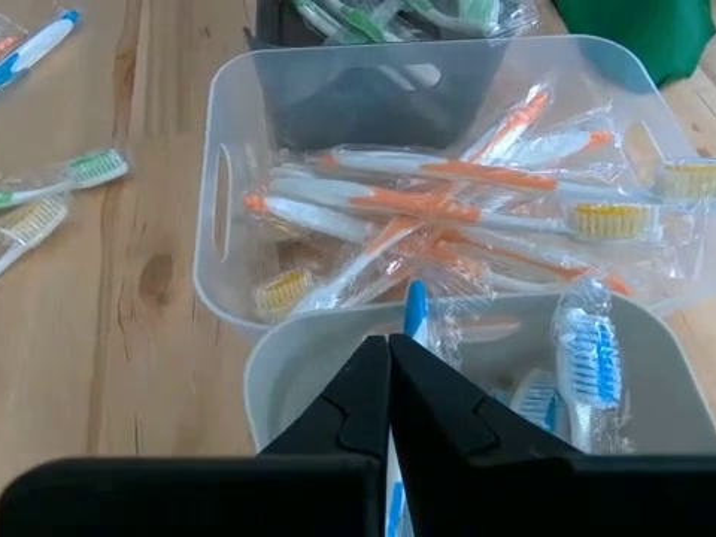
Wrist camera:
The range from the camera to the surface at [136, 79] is 13 inches.
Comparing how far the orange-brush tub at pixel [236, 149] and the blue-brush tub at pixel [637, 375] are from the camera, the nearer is the blue-brush tub.
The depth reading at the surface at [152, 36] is 14 inches.
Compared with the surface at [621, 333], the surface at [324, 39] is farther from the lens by 7 inches.
